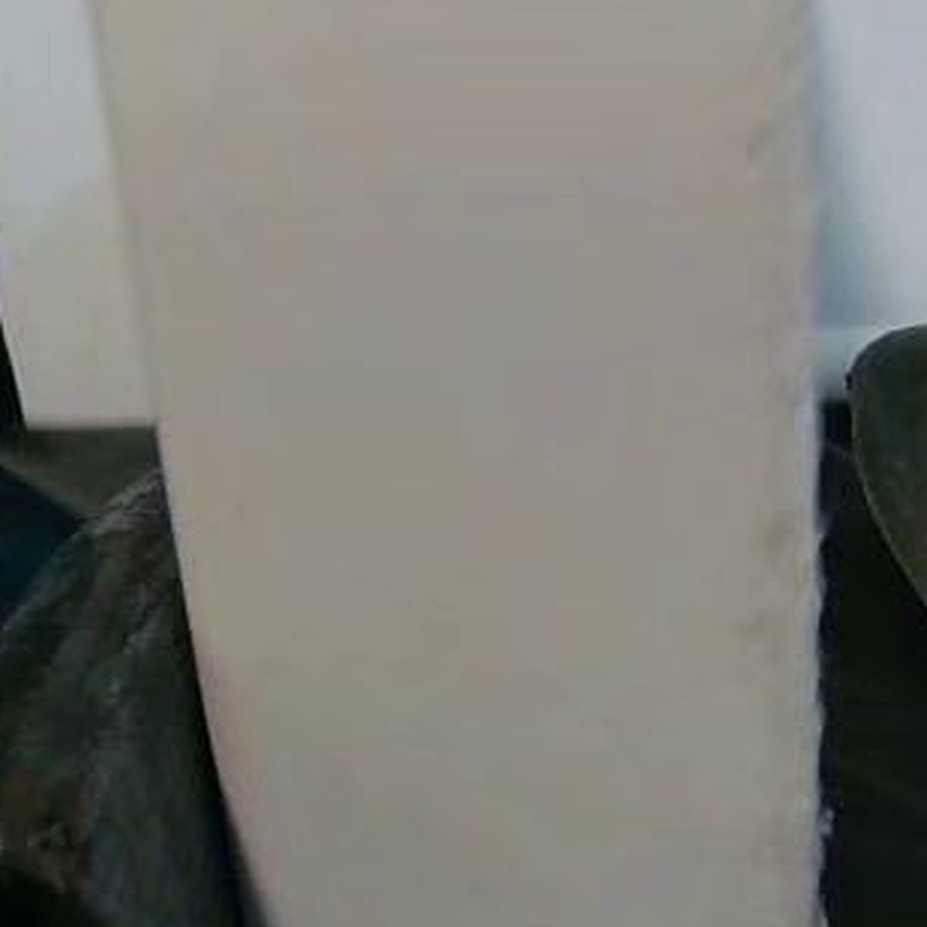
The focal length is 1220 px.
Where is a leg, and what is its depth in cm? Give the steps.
Position in the image: (460, 346)
Opposite edges: (144, 321), (807, 313)
Size in pixels = sqrt((807 - 144)^2 + (321 - 313)^2) = 663 px
Actual size: about 3.4 cm
Depth = focal length * actual size / size in pixels = 1220 * 3.4 / 663 = 6.3 cm
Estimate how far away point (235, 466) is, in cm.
6.5
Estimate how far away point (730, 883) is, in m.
0.067
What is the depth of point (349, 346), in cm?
6.3
